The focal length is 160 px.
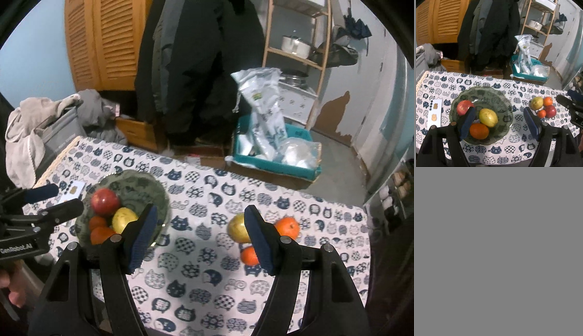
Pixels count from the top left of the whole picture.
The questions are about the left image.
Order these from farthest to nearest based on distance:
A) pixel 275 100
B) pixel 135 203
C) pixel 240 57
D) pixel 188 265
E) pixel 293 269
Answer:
pixel 275 100 → pixel 240 57 → pixel 135 203 → pixel 188 265 → pixel 293 269

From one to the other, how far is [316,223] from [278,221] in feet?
0.471

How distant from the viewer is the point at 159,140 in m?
0.941

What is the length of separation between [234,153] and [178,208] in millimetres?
304

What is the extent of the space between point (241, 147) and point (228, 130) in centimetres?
15.1

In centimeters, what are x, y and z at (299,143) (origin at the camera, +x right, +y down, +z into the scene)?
(36.0, -8.5, 49.3)

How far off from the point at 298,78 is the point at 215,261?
85.8cm

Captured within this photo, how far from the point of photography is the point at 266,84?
1.659 ft

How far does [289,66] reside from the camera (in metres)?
0.706

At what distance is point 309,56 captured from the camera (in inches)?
21.11

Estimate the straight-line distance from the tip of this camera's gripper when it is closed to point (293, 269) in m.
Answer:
0.090

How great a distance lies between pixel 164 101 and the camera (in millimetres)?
594

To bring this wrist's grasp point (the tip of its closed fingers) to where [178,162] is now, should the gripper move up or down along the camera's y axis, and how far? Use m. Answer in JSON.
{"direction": "up", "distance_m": 0.049}

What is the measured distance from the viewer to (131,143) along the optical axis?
40.02 inches

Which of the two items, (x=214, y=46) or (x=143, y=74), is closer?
(x=214, y=46)

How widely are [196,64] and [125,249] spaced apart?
1.808 feet

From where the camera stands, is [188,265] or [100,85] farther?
[100,85]

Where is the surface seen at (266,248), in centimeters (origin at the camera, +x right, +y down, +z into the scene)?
(3.3, 4.1, 6.7)

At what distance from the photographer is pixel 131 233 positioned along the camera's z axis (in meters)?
0.077

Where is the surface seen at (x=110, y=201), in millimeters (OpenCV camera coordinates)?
(-207, 78, 319)

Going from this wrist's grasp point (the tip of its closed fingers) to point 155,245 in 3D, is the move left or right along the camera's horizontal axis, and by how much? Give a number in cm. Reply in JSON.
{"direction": "left", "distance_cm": 9.3}

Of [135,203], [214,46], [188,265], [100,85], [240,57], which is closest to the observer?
[188,265]

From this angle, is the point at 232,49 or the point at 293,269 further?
the point at 232,49

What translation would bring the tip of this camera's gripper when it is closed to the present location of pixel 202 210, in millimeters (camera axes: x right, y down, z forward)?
(5, 60, 210)

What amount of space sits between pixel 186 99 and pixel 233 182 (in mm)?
355

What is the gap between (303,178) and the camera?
503 mm

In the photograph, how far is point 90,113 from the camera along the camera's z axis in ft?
2.247
